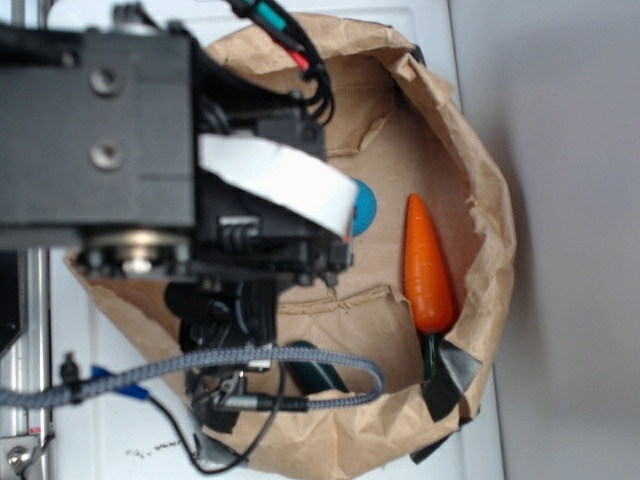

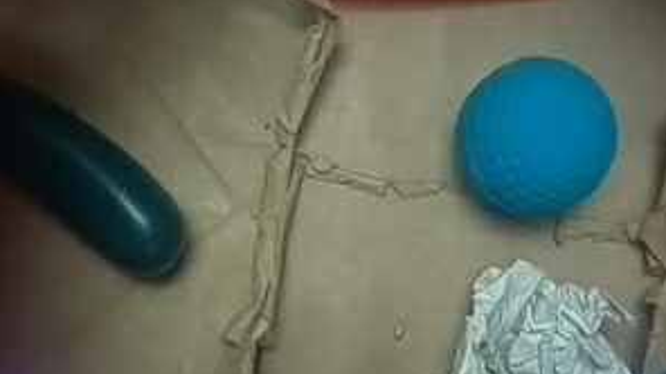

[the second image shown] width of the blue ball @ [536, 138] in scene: 3.9 centimeters.
